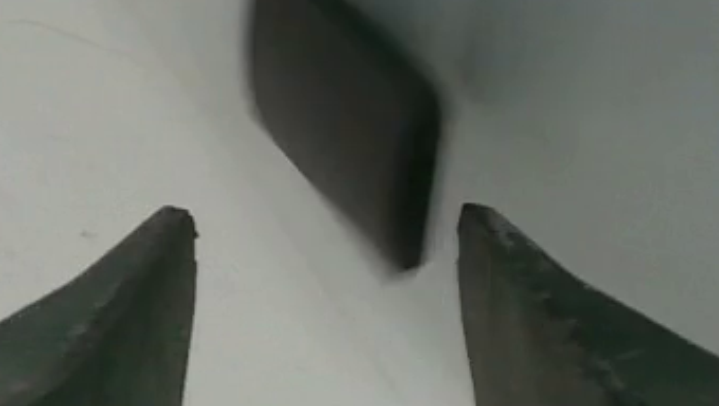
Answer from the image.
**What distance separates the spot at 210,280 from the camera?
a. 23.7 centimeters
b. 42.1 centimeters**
a. 23.7 centimeters

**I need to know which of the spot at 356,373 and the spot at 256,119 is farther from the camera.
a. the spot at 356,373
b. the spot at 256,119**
a. the spot at 356,373

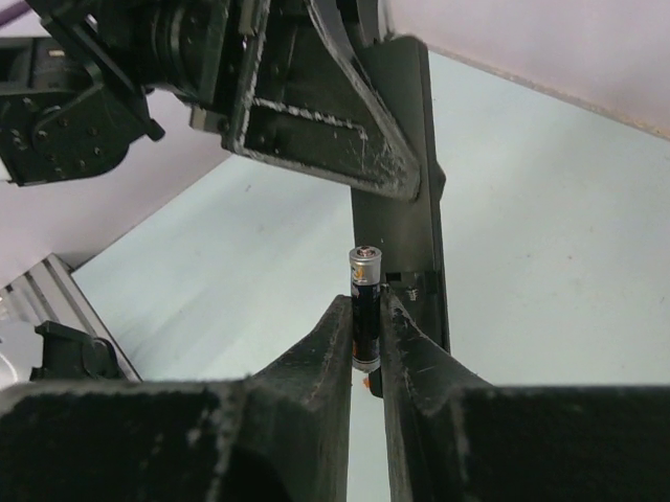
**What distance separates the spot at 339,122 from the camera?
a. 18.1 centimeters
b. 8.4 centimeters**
a. 18.1 centimeters

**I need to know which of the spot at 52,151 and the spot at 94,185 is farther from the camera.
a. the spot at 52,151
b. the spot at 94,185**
b. the spot at 94,185

